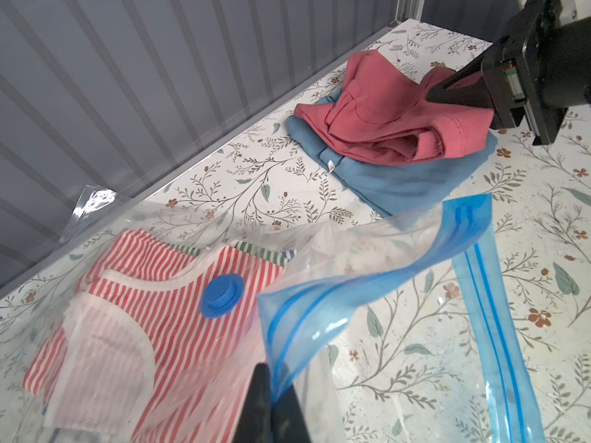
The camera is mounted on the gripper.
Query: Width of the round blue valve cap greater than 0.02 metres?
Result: yes
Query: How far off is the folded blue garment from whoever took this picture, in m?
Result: 0.350
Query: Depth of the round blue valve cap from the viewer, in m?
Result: 0.299
